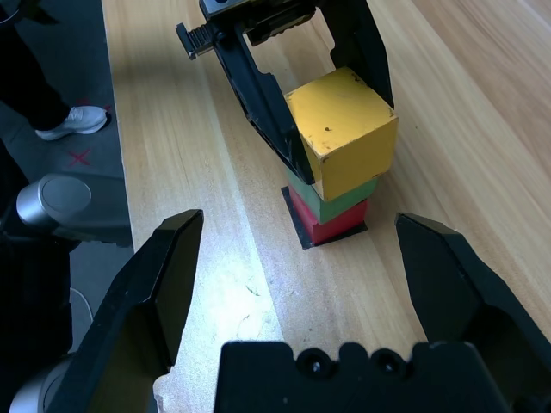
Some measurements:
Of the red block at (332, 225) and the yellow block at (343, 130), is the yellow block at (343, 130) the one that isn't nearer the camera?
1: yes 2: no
2: no
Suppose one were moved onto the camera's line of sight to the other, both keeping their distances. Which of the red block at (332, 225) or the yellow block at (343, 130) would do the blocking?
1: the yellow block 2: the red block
1: the yellow block
